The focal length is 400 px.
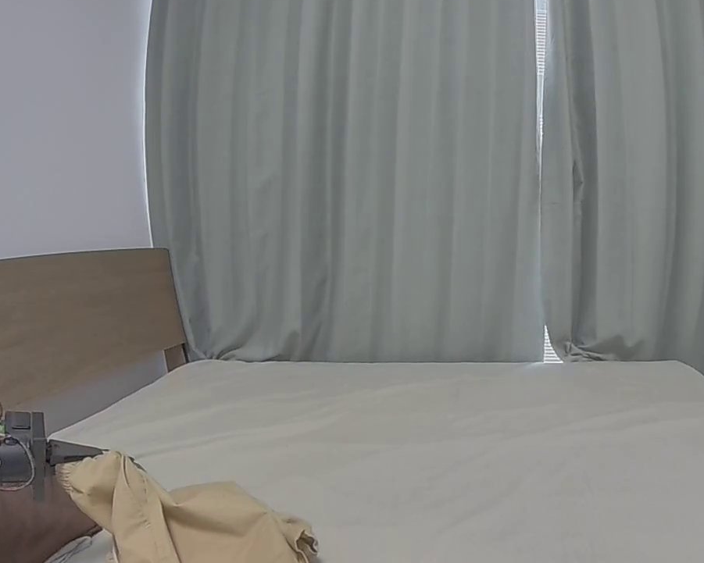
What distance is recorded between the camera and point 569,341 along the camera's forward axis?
130.0 cm

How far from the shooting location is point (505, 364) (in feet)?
4.307

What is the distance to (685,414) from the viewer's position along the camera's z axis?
0.719 meters

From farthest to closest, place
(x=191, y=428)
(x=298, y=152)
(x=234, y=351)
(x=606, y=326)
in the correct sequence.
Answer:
(x=234, y=351)
(x=298, y=152)
(x=606, y=326)
(x=191, y=428)

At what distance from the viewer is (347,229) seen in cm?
149.3

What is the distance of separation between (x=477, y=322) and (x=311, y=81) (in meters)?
1.054

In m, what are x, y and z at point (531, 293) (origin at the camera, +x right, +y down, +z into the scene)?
(0.614, 0.022, 1.321)

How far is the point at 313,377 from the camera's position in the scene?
1.328 metres

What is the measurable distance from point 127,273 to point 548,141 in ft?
5.014

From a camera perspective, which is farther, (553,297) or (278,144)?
(278,144)

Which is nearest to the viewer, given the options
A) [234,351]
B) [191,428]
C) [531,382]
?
[191,428]

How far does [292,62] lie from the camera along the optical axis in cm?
152.1

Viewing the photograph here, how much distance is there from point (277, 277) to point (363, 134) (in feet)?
1.974

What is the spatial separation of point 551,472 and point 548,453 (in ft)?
0.253

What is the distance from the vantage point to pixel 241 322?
1637mm

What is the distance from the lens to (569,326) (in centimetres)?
129.4

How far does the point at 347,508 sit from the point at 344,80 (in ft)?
4.603

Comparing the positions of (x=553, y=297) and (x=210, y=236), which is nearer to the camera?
(x=553, y=297)

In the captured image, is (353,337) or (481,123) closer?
(481,123)

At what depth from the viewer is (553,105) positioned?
1.255 metres

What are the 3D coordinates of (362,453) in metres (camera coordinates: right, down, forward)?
(0.012, 0.327, 0.743)

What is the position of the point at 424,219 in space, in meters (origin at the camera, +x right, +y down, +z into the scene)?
(0.245, -0.221, 1.423)

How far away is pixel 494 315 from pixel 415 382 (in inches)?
16.30
